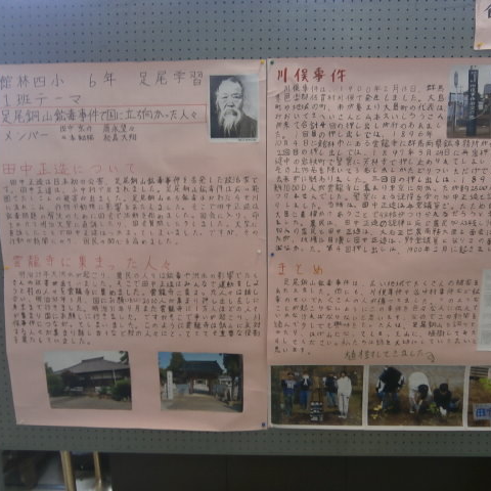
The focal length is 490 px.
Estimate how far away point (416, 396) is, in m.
1.46
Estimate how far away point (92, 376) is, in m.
1.50
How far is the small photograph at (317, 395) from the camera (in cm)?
148.2
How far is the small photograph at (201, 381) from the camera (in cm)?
149.1
